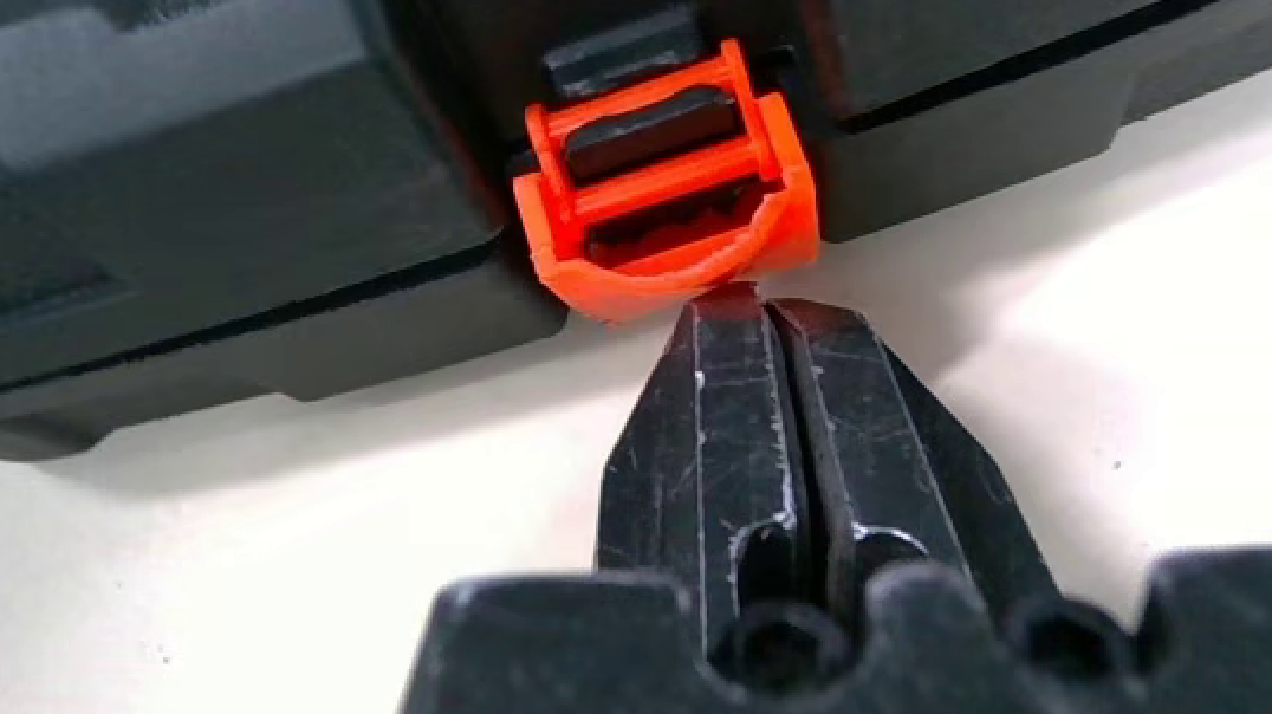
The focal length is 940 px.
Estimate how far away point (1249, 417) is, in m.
0.096
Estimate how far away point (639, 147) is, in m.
0.089
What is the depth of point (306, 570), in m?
0.113
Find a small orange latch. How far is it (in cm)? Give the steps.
Location: (634, 239)
Edges: (526, 232), (798, 141)
Size in pixels = √((798 - 526)² + (232 - 141)²) = 287 px
Actual size ≈ 2.7 cm
Depth = focal length × actual size / size in pixels = 940 × 2.7 / 287 = 8.8 cm
